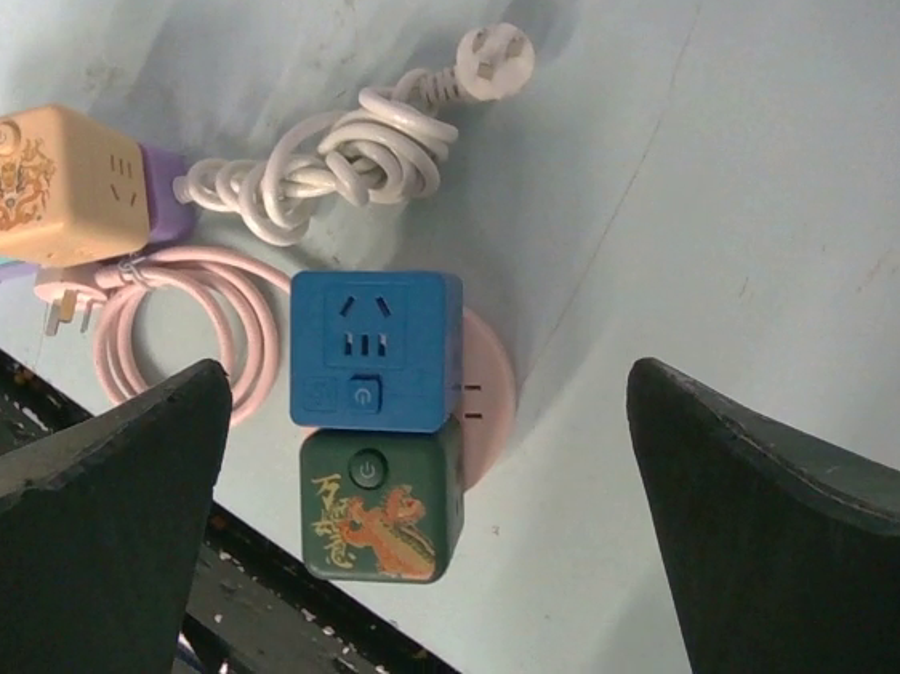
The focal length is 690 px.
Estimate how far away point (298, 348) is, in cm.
25.9
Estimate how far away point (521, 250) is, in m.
0.336
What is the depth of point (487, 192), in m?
0.339
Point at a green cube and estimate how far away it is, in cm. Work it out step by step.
Position in the image: (381, 501)
Edge pixels: (380, 433), (384, 580)
Size in the image = √((384 - 380)² + (580 - 433)²) = 147 px
True size ≈ 5.5 cm
Distance from the camera = focal length × true size / size in the image = 690 × 5.5 / 147 = 25.8 cm
